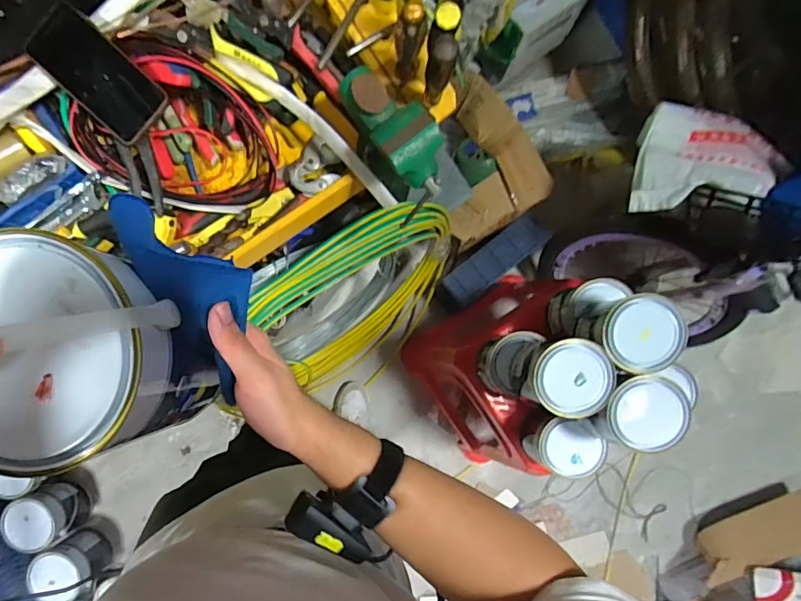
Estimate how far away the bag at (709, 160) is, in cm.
73.8
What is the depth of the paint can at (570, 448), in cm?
78.3
